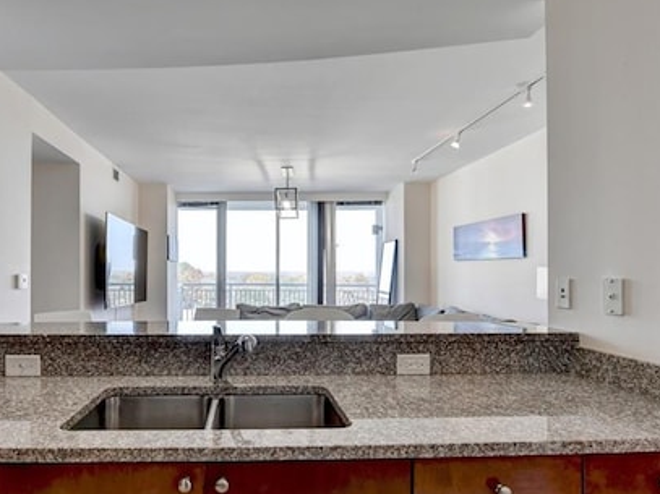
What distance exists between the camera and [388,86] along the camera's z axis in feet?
11.3

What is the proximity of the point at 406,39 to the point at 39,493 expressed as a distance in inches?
83.0

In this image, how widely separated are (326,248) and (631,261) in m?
6.73

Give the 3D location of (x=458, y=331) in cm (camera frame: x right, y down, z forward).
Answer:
(45, 30, 187)

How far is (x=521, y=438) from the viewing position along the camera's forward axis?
114 centimetres

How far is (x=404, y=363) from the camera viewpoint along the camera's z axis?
69.2 inches

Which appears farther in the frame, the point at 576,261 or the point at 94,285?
the point at 94,285

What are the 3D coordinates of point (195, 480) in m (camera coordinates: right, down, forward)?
(-0.28, 0.48, 1.04)

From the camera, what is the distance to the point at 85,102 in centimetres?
358

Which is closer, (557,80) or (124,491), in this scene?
(124,491)

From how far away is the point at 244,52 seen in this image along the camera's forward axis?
2.35m

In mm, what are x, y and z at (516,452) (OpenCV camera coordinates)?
(382, 428, 1105)

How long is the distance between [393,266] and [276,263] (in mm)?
1895

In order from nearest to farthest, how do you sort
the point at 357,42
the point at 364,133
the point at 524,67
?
the point at 357,42 → the point at 524,67 → the point at 364,133

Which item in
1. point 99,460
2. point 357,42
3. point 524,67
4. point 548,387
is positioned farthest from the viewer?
point 524,67

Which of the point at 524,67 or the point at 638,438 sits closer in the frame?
the point at 638,438

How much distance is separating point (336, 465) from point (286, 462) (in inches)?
4.2

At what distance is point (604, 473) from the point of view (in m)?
1.16

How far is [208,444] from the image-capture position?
1.04 metres

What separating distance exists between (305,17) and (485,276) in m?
4.33

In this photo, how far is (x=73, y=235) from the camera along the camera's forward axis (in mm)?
4385

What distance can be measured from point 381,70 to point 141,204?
4874mm

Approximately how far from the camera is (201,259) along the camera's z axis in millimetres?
8129
